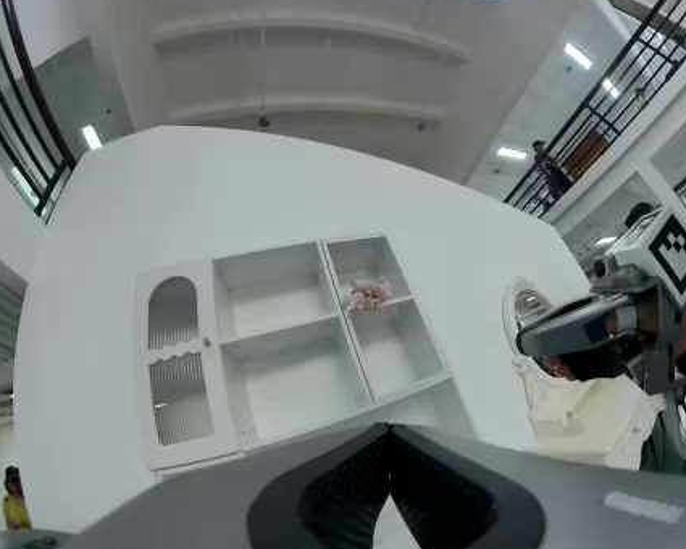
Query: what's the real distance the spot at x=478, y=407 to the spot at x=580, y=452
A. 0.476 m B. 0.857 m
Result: A
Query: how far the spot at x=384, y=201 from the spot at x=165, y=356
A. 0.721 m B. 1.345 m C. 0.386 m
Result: B
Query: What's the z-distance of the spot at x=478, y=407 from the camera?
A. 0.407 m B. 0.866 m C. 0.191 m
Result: B
